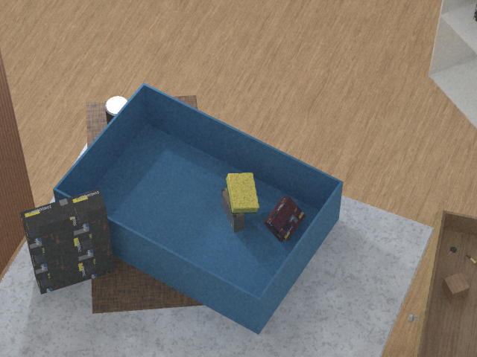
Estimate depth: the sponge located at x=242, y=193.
3.42 meters
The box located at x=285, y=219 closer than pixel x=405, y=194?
yes
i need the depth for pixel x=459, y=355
3.67 meters
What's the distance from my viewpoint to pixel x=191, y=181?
3.56 meters
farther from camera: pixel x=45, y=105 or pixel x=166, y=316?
pixel x=45, y=105
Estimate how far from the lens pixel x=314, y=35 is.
4.82 meters
